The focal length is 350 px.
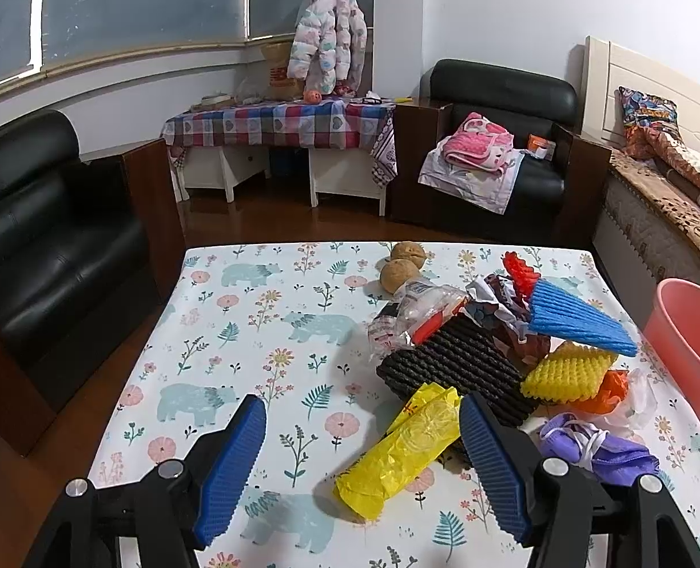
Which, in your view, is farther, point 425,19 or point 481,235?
point 425,19

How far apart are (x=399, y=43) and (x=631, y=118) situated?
1333mm

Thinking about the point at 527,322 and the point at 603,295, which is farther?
the point at 603,295

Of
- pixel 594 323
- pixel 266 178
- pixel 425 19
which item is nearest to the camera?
pixel 594 323

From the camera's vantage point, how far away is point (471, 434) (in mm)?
101

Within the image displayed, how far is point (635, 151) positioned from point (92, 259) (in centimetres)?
219.7

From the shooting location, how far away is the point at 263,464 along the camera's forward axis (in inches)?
7.90

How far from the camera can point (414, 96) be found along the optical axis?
1.807 meters

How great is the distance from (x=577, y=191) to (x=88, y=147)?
7.187ft

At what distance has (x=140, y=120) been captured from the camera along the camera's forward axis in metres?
1.519

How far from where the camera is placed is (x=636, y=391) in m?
0.182

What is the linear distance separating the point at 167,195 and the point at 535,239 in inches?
56.17

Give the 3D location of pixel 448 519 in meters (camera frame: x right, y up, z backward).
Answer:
(0.057, -0.137, -0.167)

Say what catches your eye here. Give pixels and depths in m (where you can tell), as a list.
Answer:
- blue foam net [577,316]
- bench [265,334]: 0.303 m
- yellow foam net [568,374]
- crumpled yellow plastic bag [400,451]: 0.176 m
- black foam net [454,365]

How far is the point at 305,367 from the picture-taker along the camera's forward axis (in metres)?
0.272

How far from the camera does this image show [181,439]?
0.690 feet

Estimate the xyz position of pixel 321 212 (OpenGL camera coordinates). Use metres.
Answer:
(-0.144, 0.357, -1.729)

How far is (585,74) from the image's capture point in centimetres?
135.8
